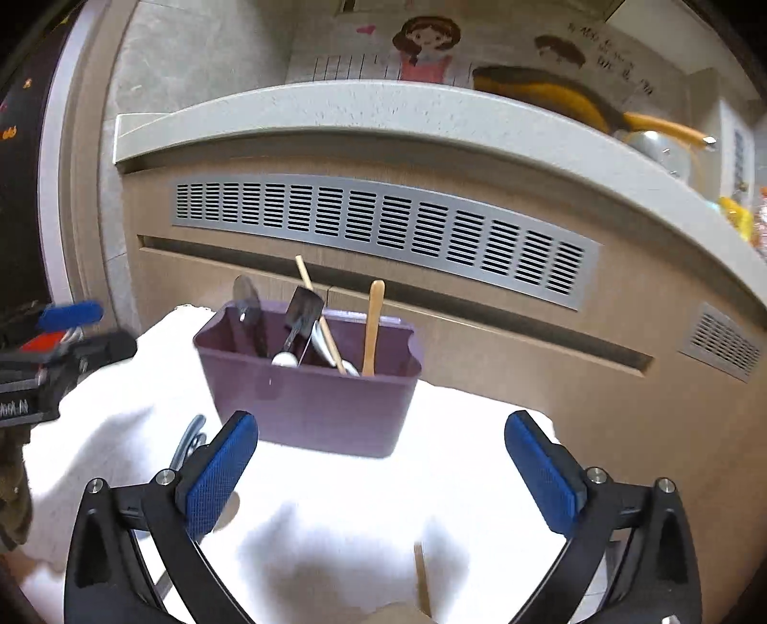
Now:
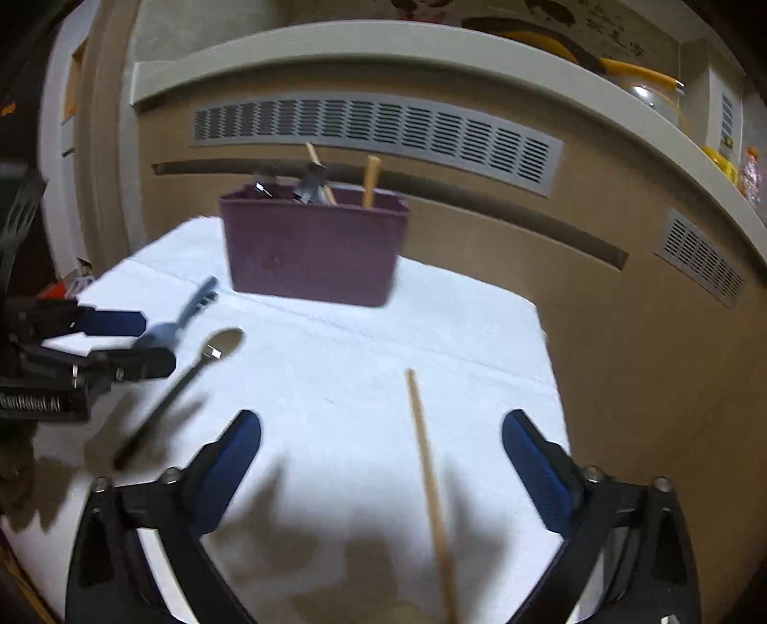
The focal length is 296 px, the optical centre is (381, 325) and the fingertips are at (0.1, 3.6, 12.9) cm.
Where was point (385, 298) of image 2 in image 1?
[390, 451]
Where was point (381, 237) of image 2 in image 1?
[387, 403]
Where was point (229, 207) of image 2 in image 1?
[207, 359]
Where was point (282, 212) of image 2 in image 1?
[269, 372]
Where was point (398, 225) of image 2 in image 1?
[405, 390]
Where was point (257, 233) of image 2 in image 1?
[242, 383]
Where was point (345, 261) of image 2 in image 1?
[345, 423]
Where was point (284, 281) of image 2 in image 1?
[276, 429]
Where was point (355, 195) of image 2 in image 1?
[356, 329]
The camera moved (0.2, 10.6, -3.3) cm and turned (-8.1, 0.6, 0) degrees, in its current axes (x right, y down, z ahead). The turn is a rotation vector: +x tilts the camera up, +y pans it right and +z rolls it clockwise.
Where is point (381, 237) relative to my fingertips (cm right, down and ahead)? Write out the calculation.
In image 1: (387, 403)
Lens distortion: small
Corrected for the turn = (387, 403) rotated by (8.1, -0.6, 0) degrees = (384, 360)
Parallax in y = 360 − 237 = 123 px
Pixels from centre = 360 − 325 = 35 px
Depth = (focal length × move down − pixels from centre × move ahead) ÷ parallax = (296 × 10.6 − 35 × (-3.3)) ÷ 123 = (3137.6 − (-115.5)) ÷ 123 = 3253.1 ÷ 123 = 26.4 cm
Right of the camera ≈ 0.0 cm
Down from the camera ≈ -8.1 cm
From the fingertips = (right, down, depth) − fingertips = (0.0, -8.1, 26.4) − (0.1, 3.6, 12.9) = (-0.1, -11.7, 13.5) cm
Between the fingers? no
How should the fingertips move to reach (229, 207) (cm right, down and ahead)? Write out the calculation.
In image 1: (207, 359)
Lens distortion: too large to triangulate
Estimated depth ≈ 23.4 cm
Right of the camera ≈ -14.2 cm
Down from the camera ≈ -11.0 cm
From the fingertips = (right, down, depth) − fingertips = (-14.2, -11.0, 23.4) − (0.1, 3.6, 12.9) = (-14.3, -14.6, 10.5) cm
Between the fingers? no
